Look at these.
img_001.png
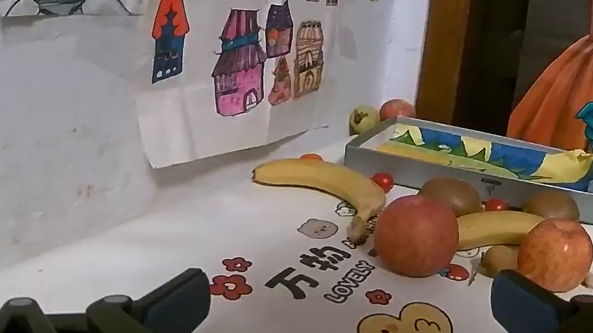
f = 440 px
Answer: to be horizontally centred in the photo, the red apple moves left.
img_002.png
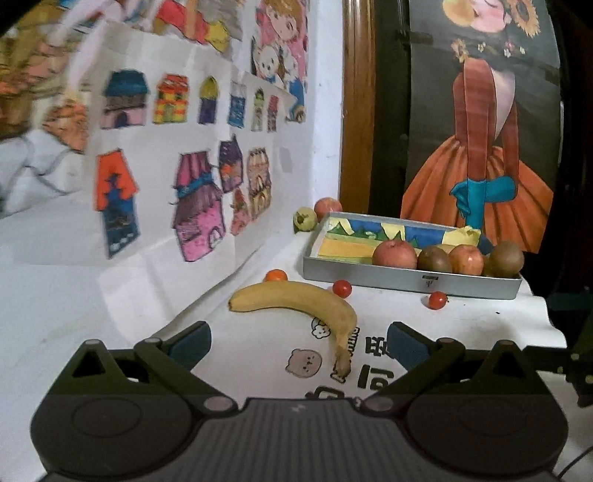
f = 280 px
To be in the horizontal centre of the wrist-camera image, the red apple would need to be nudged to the left.
